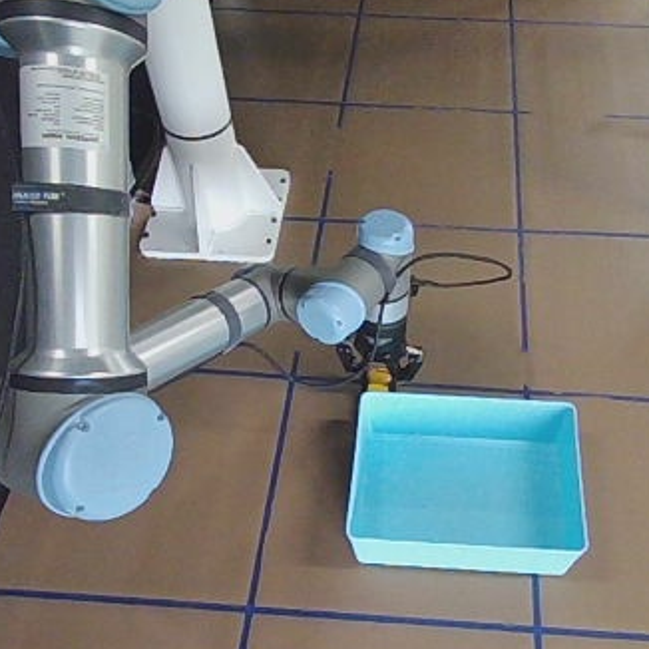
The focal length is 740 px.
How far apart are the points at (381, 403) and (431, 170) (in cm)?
67.6
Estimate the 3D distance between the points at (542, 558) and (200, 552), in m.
0.489
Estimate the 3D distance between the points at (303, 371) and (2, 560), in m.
0.537
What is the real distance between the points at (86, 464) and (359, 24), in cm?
169.0
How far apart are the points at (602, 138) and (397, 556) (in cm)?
110.9
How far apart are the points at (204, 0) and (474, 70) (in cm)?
85.6
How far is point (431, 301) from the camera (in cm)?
135.4
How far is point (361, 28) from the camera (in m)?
1.904
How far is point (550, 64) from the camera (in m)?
1.812
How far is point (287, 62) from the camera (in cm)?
180.1
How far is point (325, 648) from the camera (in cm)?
99.3
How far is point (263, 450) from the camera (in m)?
1.172
